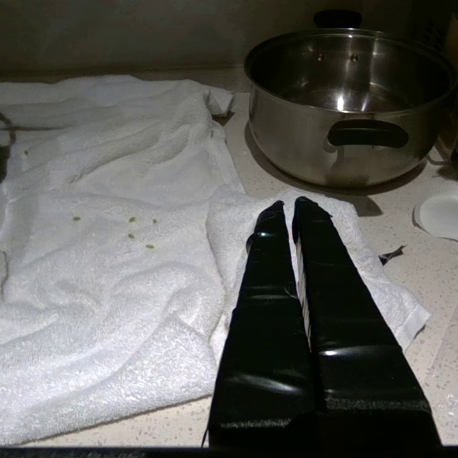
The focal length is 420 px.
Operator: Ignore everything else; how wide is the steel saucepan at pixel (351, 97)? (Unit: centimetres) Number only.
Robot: 21.9
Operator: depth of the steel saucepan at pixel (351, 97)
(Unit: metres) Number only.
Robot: 0.598
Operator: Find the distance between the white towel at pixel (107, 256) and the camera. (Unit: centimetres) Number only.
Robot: 42.0
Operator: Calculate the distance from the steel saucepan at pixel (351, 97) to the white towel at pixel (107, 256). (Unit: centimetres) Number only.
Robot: 40.2
